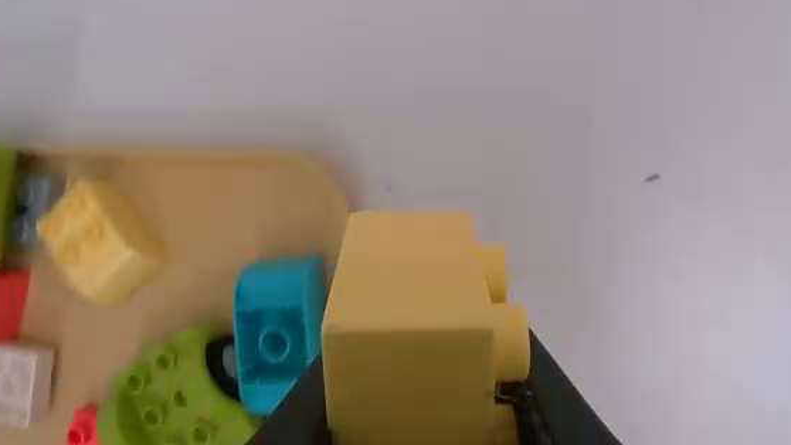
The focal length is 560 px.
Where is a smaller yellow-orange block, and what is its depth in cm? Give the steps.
Location: (99, 243)
Edge pixels: (61, 199), (138, 285)
Span in pixels = sqrt((138 - 61)^2 + (285 - 199)^2) = 115 px
Physical span: about 5.1 cm
Depth = focal length * physical span / span in pixels = 560 * 5.1 / 115 = 24.8 cm
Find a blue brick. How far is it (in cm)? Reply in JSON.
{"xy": [279, 292], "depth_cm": 21.6}
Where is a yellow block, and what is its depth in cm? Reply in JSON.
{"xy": [421, 342], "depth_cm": 5.6}
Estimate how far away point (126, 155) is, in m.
0.258
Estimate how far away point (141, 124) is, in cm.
26.5
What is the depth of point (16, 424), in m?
0.246
